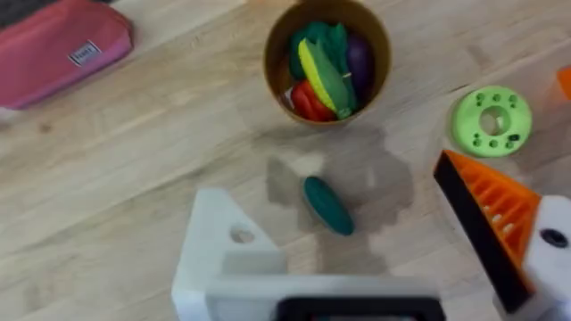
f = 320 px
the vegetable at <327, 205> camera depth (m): 0.411
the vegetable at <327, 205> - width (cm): 3.5
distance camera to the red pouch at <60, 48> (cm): 40.6
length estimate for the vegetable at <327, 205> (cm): 9.0
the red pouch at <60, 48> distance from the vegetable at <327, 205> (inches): 15.3
